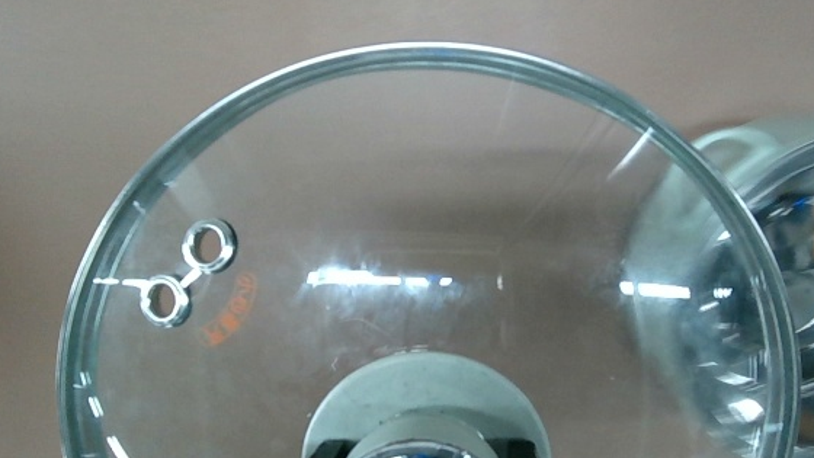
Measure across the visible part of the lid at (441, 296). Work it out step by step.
Physical size ≈ 22.8 cm
Edge pixels: (75, 282), (785, 310)
Size in the image = sqrt((785 - 75)^2 + (310 - 282)^2) = 711 px
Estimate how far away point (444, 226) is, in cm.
44.7
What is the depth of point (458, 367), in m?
0.155
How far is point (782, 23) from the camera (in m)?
0.432
